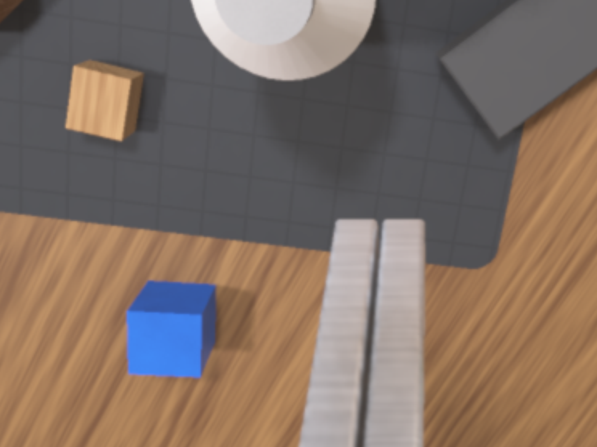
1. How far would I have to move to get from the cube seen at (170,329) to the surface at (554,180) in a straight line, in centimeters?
23.8 centimeters.
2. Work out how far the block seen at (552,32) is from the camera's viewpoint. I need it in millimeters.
359 millimeters.
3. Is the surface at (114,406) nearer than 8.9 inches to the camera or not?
No.
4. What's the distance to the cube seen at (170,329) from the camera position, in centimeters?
43.0 centimeters.
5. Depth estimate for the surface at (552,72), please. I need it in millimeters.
366 millimeters.
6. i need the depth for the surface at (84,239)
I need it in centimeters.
46.0 centimeters.
